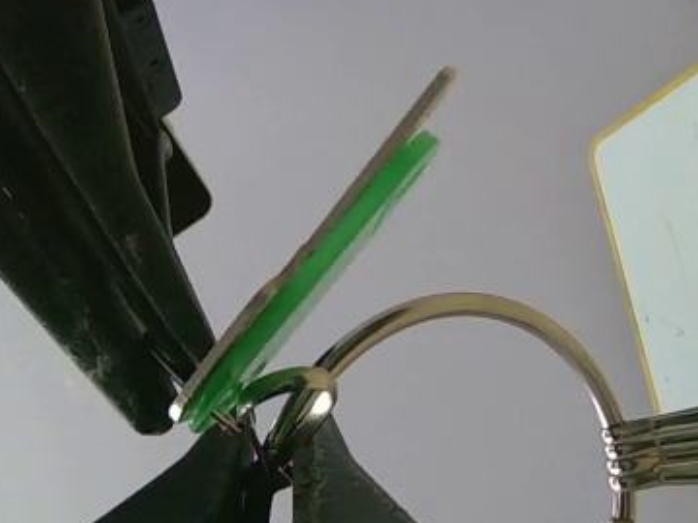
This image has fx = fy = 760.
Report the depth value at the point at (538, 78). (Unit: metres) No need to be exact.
0.77 metres
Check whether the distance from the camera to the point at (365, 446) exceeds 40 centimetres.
yes
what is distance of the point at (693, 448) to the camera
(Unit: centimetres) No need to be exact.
14 centimetres
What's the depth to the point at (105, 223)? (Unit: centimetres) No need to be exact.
9 centimetres
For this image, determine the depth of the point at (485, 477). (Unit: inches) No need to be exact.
27 inches
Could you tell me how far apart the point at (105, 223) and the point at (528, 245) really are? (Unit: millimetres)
671 millimetres
